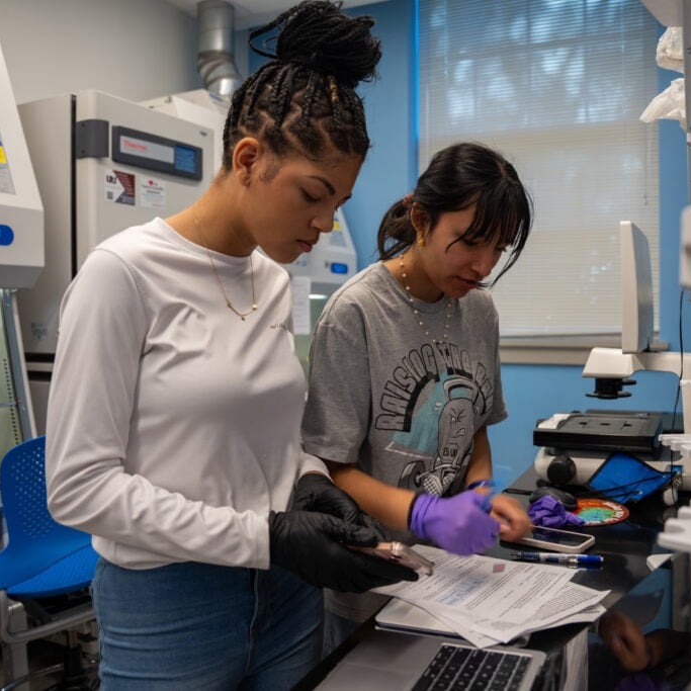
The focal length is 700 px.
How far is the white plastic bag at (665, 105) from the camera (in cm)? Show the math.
Edges: (680, 77), (680, 124)
True span parallel to the image plane ~ 11.0 cm
Apparent span = 124 - 77 = 47 px
Distance from the camera = focal length * true span / apparent span = 700 * 11.0 / 47 = 163.8 cm
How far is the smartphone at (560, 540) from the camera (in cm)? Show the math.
Edges: (524, 536), (593, 545)
True span parallel to the image plane ~ 11.3 cm
Apparent span = sqrt((593 - 524)**2 + (545 - 536)**2) = 70 px
Distance from the camera = focal length * true span / apparent span = 700 * 11.3 / 70 = 113.0 cm
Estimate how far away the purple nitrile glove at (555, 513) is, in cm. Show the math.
Edges: (529, 517), (583, 521)
True span parallel to the image plane ~ 9.7 cm
Apparent span = sqrt((583 - 529)**2 + (521 - 517)**2) = 54 px
Distance from the camera = focal length * true span / apparent span = 700 * 9.7 / 54 = 125.7 cm
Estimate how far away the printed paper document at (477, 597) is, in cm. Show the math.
Edges: (379, 588), (595, 619)
True span parallel to the image plane ~ 27.9 cm
Apparent span = sqrt((595 - 379)**2 + (619 - 588)**2) = 218 px
Distance from the camera = focal length * true span / apparent span = 700 * 27.9 / 218 = 89.6 cm
